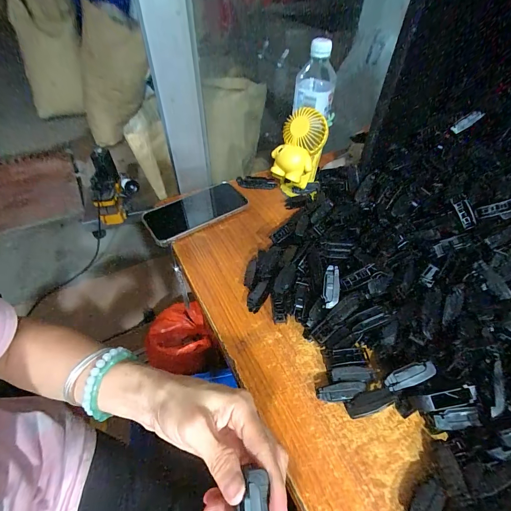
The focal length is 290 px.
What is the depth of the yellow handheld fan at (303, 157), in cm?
47.0
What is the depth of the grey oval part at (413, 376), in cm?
27.9
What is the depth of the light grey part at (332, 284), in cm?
32.6
